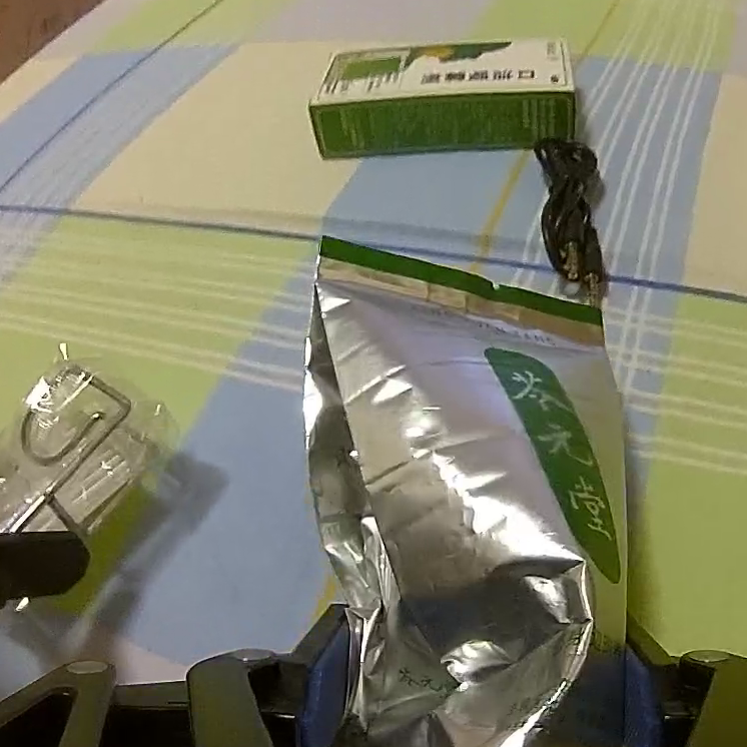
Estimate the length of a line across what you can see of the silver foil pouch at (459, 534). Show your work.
True size ≈ 5.2 cm
Edges: (321, 533), (627, 537)
Apparent size = √((627 - 321)² + (537 - 533)²) = 306 px
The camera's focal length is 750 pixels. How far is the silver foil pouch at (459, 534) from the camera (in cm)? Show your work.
Depth = focal length × true size / apparent size = 750 × 5.2 / 306 = 12.7 cm
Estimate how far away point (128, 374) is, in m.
0.25
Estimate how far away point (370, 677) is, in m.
0.11
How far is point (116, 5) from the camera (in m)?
0.49
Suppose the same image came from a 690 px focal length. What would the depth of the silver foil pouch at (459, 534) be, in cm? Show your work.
Depth = focal length × true size / apparent size = 690 × 5.2 / 306 = 11.7 cm
